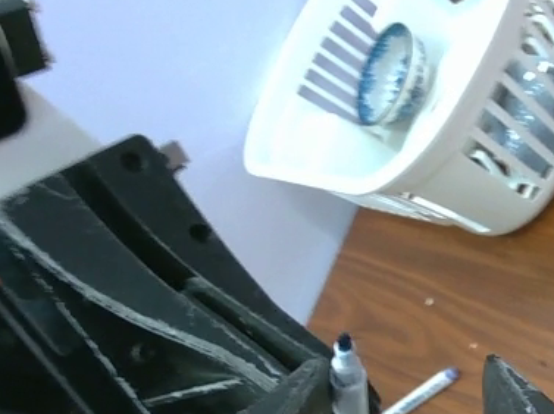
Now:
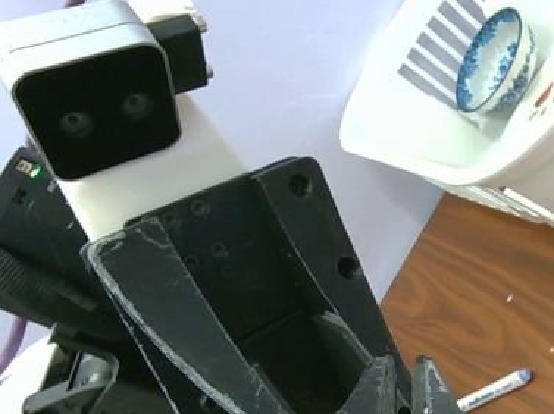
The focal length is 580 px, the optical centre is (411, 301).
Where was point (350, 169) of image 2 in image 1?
[262, 194]
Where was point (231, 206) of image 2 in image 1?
moved
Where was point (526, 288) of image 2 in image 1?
[443, 289]
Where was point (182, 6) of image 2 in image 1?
moved
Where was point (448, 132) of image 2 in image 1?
[354, 147]
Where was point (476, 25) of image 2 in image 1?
[369, 42]
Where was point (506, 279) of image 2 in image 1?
[423, 283]
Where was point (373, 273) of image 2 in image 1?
[297, 294]
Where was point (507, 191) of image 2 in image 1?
[415, 198]
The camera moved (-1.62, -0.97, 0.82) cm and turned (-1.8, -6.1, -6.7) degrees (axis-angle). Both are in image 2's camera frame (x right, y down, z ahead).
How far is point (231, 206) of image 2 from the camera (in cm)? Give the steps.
Match in image 1: it moved, so can't triangulate
Depth ≈ 19.2 cm
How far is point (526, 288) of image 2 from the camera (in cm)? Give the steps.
Match in image 1: (443, 289)
Lens distortion: small
Corrected for the turn = (443, 289) rotated by (1.8, 6.1, 6.7) degrees = (508, 278)
Disparity in x = 508 - 526 = -18 px
Pixels from centre = 508 - 411 = 97 px
Depth = (focal length · move right - pixels from centre · move ahead) / disparity = (580 · (-1.62) - 97 · 0.82) / (-18) = (-939.6 - 79.54) / (-18) = -1019.14 / (-18) = 56.6 cm
